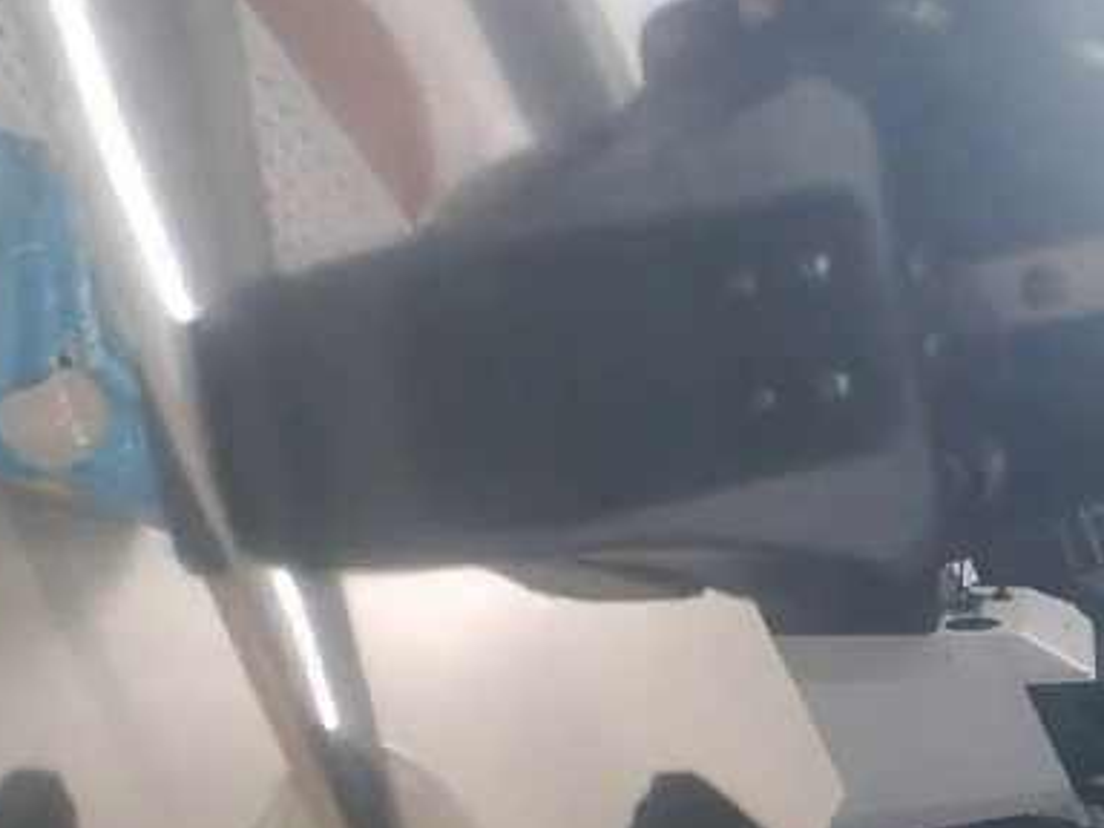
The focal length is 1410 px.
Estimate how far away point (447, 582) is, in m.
0.602
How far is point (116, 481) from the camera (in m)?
0.377
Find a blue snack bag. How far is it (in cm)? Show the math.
Pixel: (47, 421)
Edge pixels: (19, 136), (52, 488)
Apparent span = sqrt((52 - 19)**2 + (488 - 136)**2) = 354 px
Actual span ~ 9.8 cm
Depth = focal length * actual span / apparent span = 1410 * 9.8 / 354 = 39.0 cm
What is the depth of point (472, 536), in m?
0.131
